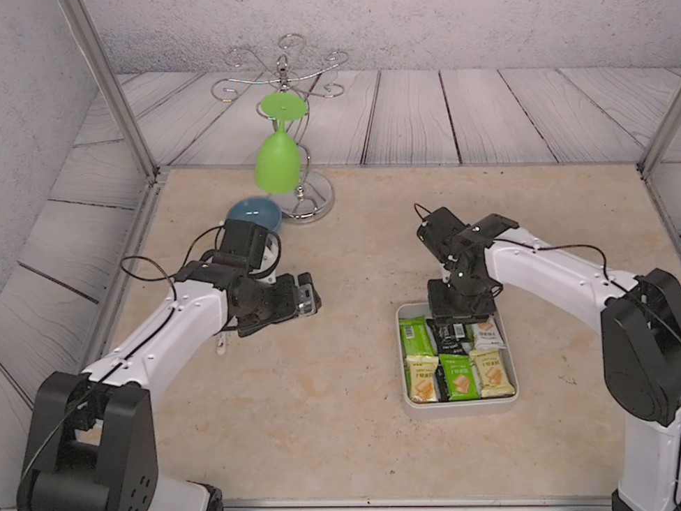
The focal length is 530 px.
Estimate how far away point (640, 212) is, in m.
1.169
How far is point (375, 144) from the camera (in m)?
1.225
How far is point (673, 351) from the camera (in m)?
0.530
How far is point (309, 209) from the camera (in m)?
1.160
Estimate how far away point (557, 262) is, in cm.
59.6
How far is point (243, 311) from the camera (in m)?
0.723
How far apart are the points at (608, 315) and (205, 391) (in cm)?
67.5
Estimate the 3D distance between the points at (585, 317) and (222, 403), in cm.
61.5
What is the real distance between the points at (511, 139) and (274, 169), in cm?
58.7
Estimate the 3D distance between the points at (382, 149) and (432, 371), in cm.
54.7
